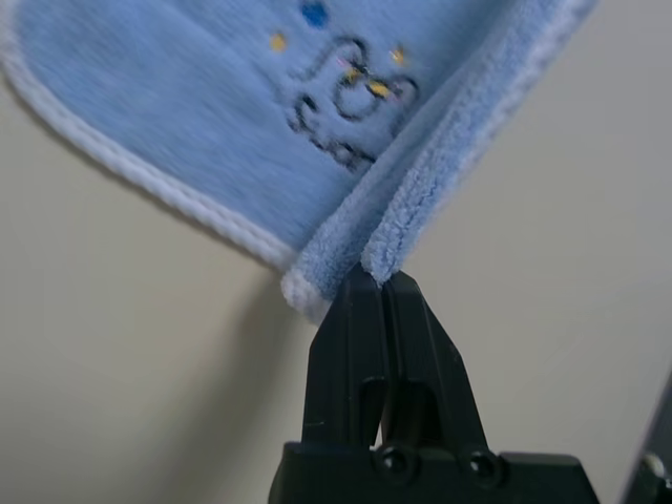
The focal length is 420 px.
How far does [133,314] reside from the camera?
15.7 centimetres

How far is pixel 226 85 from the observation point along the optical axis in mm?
148

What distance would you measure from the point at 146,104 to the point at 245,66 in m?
0.038

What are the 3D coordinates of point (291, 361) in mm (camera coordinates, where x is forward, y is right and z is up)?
(171, -18, -44)

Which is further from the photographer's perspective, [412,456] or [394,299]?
[394,299]

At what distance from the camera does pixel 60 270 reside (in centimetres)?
15.1

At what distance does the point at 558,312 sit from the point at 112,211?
7.85 inches

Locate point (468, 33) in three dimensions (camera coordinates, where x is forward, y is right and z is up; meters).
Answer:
(0.155, 0.050, 0.084)

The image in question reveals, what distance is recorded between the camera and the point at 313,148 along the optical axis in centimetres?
15.5

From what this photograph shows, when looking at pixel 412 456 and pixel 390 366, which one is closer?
pixel 412 456

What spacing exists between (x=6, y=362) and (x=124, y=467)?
57mm

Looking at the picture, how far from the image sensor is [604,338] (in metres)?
0.201

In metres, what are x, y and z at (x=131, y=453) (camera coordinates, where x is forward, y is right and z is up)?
(0.156, -0.078, -0.075)

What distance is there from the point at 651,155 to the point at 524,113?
73mm

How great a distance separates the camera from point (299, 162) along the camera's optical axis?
155 millimetres

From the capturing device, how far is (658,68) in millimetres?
200

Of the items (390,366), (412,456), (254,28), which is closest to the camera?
(412,456)

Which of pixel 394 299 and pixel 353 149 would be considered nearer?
pixel 394 299

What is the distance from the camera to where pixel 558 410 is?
19.9 cm

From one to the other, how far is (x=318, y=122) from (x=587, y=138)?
13.3 cm

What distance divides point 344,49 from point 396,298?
0.102 m

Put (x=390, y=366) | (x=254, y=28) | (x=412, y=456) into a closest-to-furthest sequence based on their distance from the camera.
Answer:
1. (x=412, y=456)
2. (x=390, y=366)
3. (x=254, y=28)

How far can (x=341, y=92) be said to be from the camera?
0.154 metres
